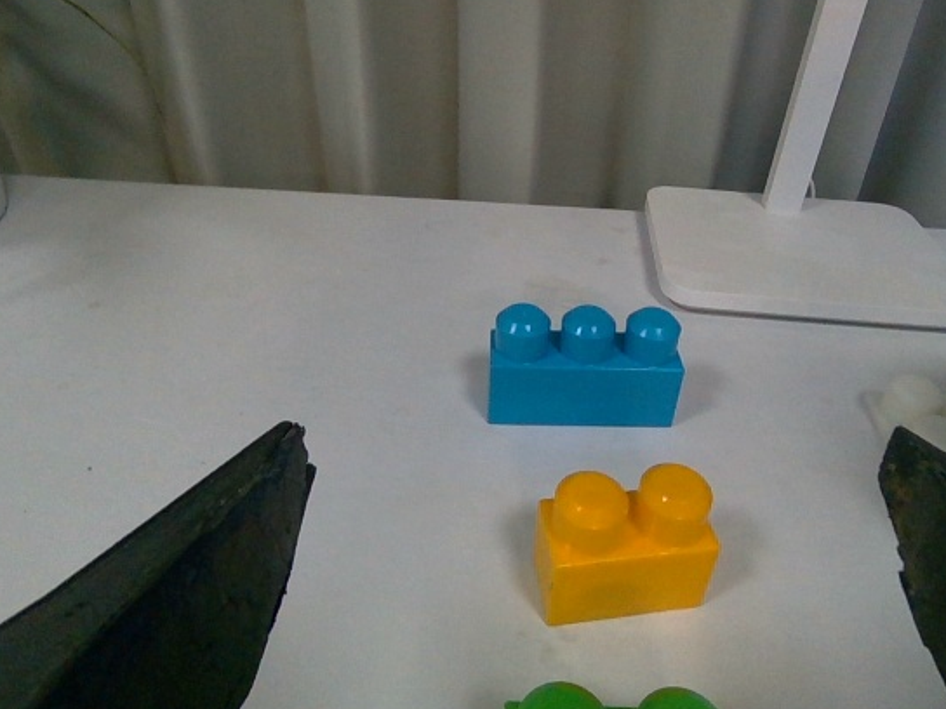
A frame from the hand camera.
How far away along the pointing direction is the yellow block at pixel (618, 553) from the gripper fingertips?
Approx. 9.3 centimeters.
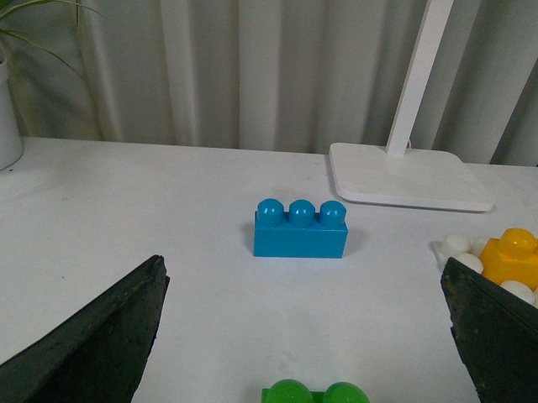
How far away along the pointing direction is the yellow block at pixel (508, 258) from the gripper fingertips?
Approx. 16.3 centimeters.
